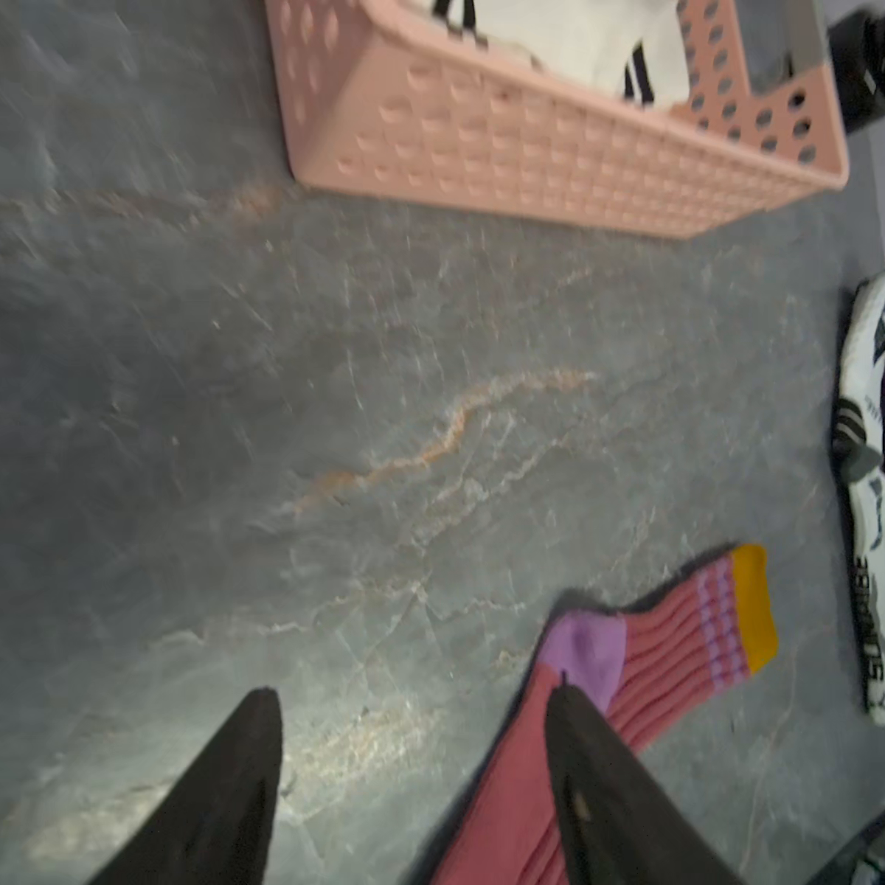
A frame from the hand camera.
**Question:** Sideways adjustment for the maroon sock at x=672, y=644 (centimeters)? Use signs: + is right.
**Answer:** 14.6

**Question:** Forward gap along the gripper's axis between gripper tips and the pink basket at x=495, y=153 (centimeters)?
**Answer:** 14.2

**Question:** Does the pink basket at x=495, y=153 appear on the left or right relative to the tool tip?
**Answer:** right

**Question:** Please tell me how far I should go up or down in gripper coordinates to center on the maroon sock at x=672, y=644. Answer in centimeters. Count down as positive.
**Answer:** 12.9

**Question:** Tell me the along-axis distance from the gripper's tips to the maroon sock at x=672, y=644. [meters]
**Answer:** 0.131

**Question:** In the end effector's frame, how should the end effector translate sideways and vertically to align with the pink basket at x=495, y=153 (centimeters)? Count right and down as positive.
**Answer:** (3.3, -9.2)

